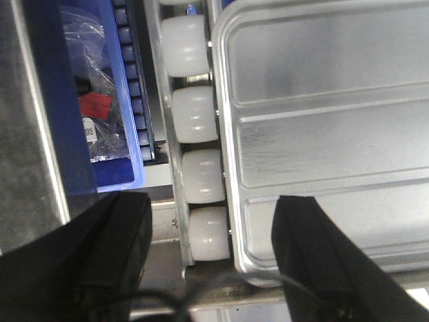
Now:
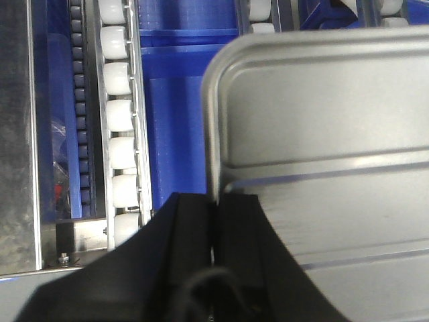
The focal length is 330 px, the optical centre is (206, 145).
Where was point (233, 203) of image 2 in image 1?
on the gripper
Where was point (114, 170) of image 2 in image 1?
[185, 149]
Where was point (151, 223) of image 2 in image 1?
on the gripper
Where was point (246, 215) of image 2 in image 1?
on the gripper
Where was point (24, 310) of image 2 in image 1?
on the gripper
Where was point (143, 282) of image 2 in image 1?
on the gripper
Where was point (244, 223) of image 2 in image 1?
on the gripper
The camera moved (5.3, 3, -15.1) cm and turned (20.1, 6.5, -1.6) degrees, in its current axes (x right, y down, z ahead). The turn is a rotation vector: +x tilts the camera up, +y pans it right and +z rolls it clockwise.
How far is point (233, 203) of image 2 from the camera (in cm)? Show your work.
In image 1: it moves with the camera, so can't triangulate
Depth by eye ≈ 10.5 cm
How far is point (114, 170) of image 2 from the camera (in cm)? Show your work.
In image 1: (185, 149)
Lens distortion: small
Without the rotation = (185, 149) rotated by (-20.1, -6.5, 1.6) degrees = (142, 270)
Shift in y = 270 − 170 = 100 px
Pixels from centre = 270 − 145 = 125 px
Depth = (focal length × move down − pixels from centre × move ahead) / shift = (330 × 3 − 125 × (-15.1)) / 100 = (990 − (-1887.5)) / 100 = 2877.5 / 100 = 28.8 cm
